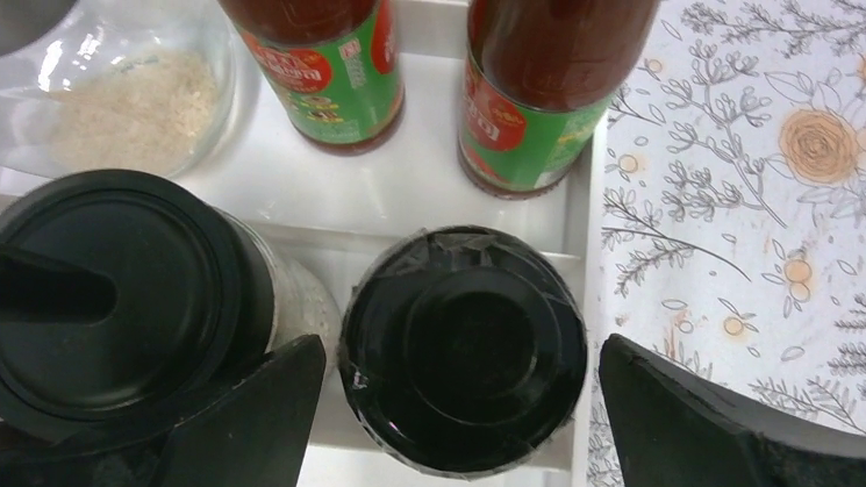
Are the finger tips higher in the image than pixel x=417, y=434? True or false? true
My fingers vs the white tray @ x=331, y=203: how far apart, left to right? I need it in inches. 2.3 in to the left
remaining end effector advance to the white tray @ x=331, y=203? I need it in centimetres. 9.4 cm
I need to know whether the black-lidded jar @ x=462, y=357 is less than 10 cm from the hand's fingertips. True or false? true
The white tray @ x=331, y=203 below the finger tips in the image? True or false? false
